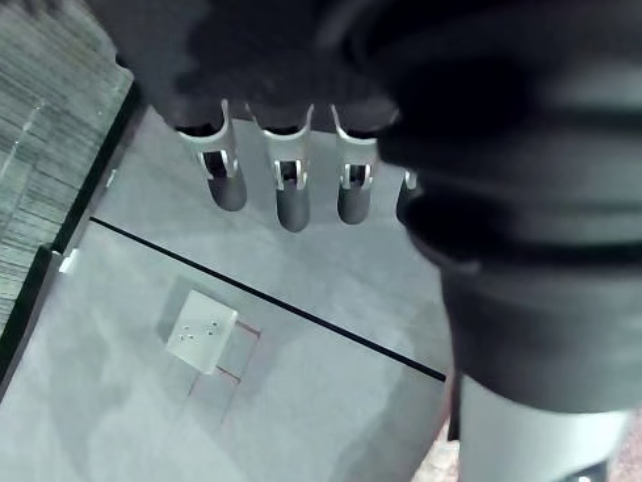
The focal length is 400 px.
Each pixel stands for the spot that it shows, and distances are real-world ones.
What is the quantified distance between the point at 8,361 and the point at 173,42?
72.8 centimetres

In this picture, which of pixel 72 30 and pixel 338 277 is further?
pixel 72 30

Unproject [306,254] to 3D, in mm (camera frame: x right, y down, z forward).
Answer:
(-15, 15, 429)

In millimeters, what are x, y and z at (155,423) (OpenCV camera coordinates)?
(-191, 212, 453)

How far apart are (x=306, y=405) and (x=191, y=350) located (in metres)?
0.166

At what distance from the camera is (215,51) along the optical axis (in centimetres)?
8.2

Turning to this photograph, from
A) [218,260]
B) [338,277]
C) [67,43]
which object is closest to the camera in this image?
[338,277]

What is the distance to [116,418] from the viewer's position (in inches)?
19.06

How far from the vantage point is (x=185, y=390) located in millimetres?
447

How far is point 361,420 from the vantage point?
34.5 cm

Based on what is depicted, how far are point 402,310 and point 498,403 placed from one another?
0.951 feet

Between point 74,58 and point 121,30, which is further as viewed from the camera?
point 74,58

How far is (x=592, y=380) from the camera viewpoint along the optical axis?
0.063m

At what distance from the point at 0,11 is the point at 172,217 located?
0.327 metres

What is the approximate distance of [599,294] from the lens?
53 mm

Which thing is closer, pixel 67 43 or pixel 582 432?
pixel 582 432

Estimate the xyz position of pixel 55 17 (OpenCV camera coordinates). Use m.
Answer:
(-0.362, -0.303, 0.590)

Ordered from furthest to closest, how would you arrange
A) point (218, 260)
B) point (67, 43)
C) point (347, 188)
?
point (67, 43)
point (218, 260)
point (347, 188)

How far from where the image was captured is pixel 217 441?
408mm

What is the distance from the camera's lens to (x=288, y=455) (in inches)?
14.47

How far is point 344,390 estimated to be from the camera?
1.184 feet

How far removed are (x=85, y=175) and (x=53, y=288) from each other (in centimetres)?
18.5

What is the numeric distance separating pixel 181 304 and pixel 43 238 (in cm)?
31.2
